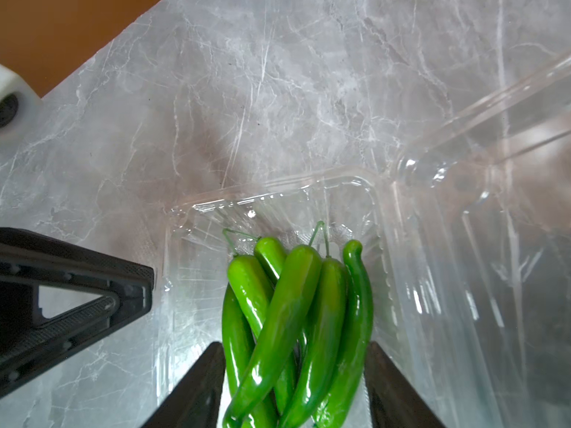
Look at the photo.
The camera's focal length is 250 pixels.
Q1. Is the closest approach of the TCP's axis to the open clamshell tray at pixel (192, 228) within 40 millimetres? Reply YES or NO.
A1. NO.

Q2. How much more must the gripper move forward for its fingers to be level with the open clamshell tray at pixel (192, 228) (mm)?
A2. About 118 millimetres.

